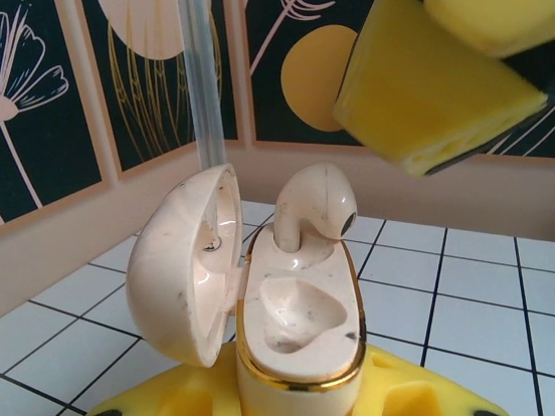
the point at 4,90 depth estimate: 48.6 cm
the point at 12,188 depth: 50.4 cm
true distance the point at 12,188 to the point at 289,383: 55.7 cm
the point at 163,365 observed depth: 40.9 cm
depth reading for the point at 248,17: 73.3 cm
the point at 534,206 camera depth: 64.3 cm
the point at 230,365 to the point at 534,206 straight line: 71.0 cm
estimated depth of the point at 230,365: 8.1 cm
